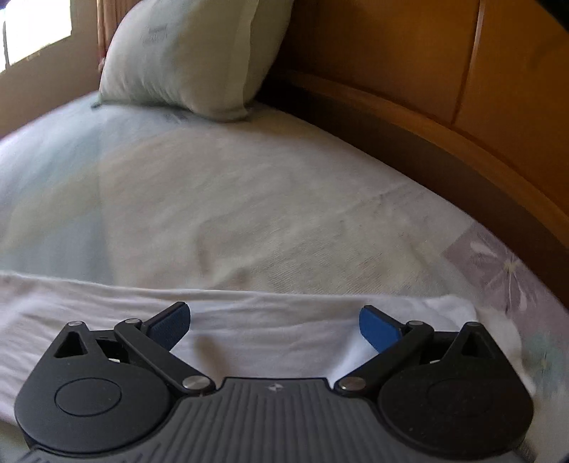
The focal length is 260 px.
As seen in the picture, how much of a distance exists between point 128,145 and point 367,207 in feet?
1.30

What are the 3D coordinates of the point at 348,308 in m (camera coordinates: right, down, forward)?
(0.047, 0.042, 0.169)

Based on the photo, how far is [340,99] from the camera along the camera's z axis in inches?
14.99

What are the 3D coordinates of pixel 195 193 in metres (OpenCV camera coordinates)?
(-0.086, -0.054, 0.269)

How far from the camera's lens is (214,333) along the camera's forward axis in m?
0.16

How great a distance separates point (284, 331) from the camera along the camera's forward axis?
0.16 meters

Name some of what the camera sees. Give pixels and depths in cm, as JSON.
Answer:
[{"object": "wooden headboard", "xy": [444, 89], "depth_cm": 24.5}]

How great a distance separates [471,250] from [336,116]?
12.08 inches

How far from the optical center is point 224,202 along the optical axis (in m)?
0.26

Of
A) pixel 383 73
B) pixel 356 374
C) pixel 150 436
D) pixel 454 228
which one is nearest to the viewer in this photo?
pixel 150 436

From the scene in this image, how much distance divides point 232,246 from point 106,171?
268 millimetres

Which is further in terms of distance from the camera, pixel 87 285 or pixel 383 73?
pixel 383 73

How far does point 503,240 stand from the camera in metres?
0.22

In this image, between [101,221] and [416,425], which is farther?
[101,221]

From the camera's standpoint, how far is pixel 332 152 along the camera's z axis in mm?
328

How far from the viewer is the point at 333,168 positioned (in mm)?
298

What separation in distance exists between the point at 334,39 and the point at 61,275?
51.9 cm

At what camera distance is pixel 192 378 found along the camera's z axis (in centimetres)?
6.0
